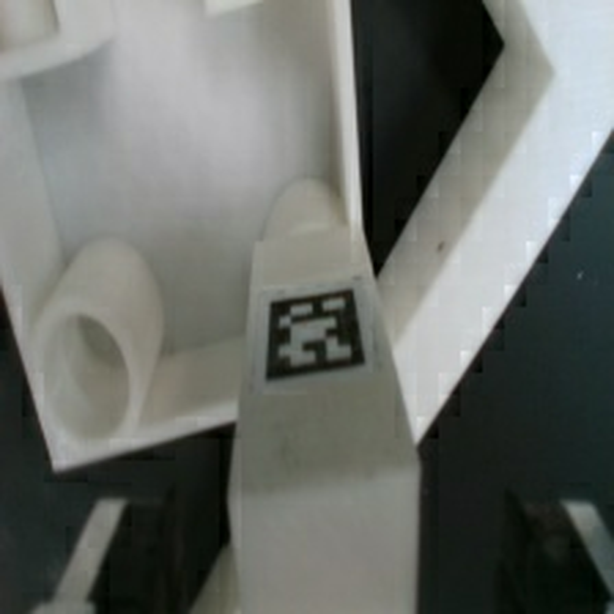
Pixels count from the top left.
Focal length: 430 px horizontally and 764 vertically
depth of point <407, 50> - 138mm.
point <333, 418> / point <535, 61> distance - 87mm.
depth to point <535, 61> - 120mm.
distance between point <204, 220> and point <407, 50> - 74mm.
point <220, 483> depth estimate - 178mm.
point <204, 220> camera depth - 148mm.
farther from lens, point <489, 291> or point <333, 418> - Point <489, 291>.
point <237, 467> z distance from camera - 74mm.
